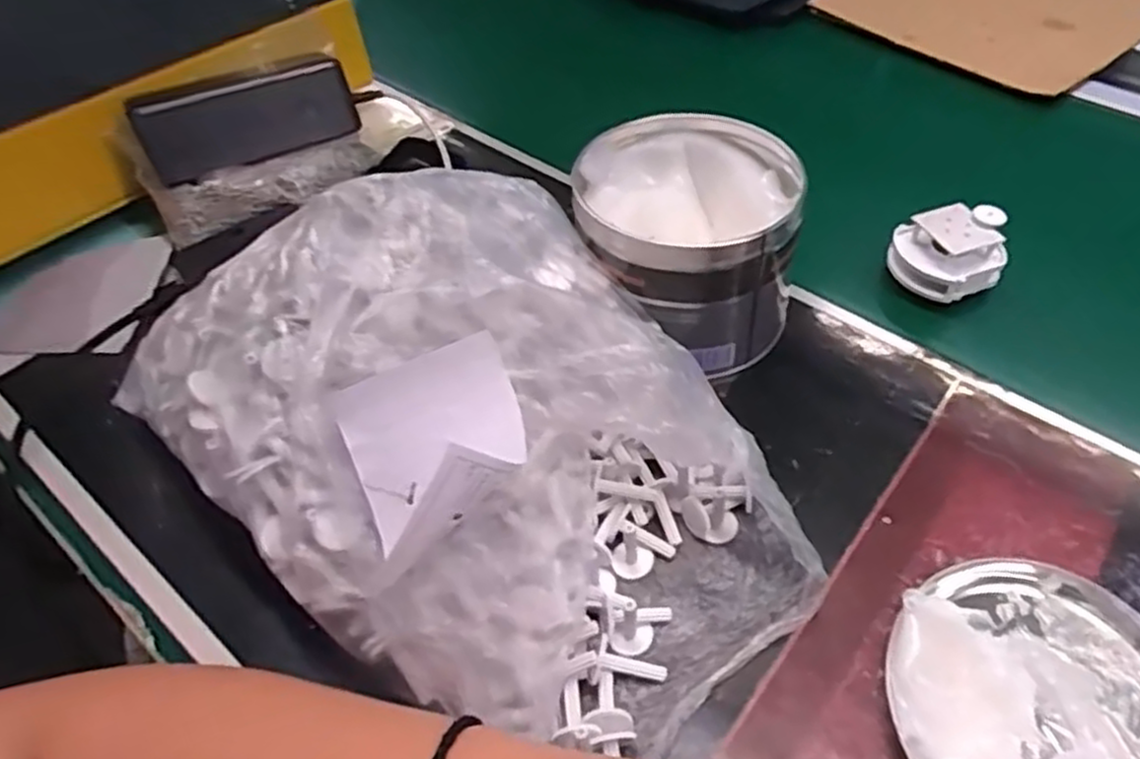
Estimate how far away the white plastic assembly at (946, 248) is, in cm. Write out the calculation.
Edge pixels: (886, 254), (1008, 254)
Physical size ≈ 8.0 cm
Size in pixels = 1008 − 886 = 122 px
Focal length ≈ 760 px
Distance = focal length × physical size ÷ size in pixels = 760 × 8.0 ÷ 122 = 49.8 cm
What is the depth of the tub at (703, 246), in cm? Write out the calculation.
Edge pixels: (709, 114), (710, 380)
Physical size ≈ 15.8 cm
Size in pixels = √((710 − 709)² + (380 − 114)²) = 266 px
Distance = focal length × physical size ÷ size in pixels = 760 × 15.8 ÷ 266 = 45.1 cm
